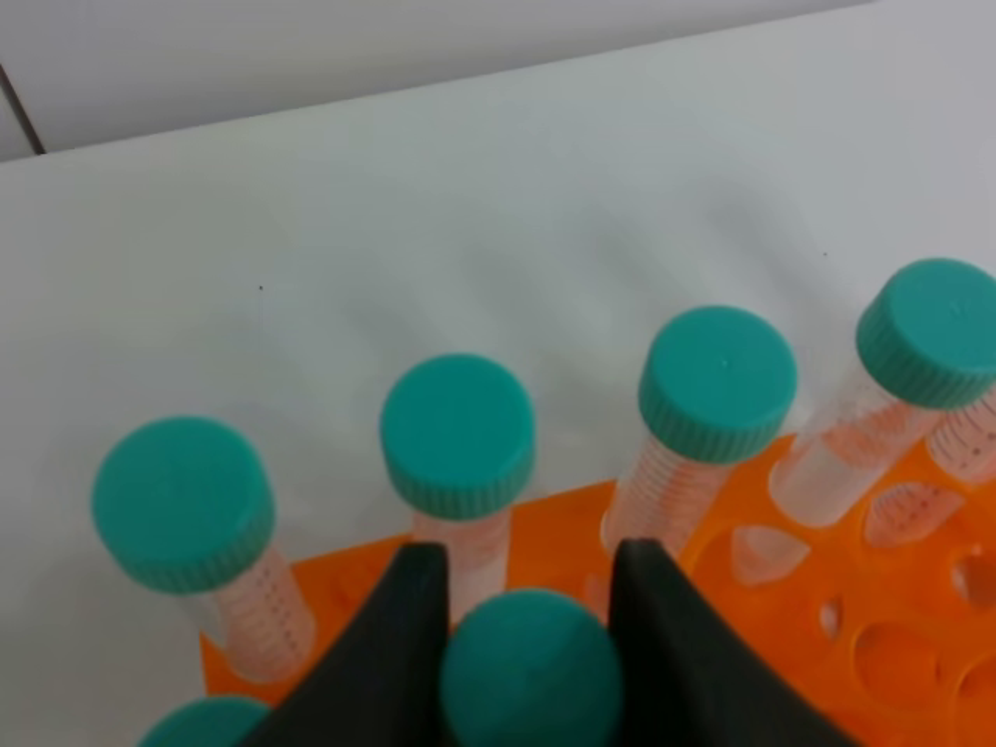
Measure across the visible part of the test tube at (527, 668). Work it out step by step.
True span ~ 1.9 cm
Opposite edges: (441, 668), (618, 668)
Span in the image = 618 - 441 = 177 px
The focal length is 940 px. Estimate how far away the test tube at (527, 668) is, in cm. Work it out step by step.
Depth = focal length * true span / span in the image = 940 * 1.9 / 177 = 10.1 cm
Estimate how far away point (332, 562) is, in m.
0.17
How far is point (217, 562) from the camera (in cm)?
11.3
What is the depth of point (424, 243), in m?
0.28
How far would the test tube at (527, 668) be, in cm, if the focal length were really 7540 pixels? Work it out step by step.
Depth = focal length * true span / span in the image = 7540 * 1.9 / 177 = 80.9 cm
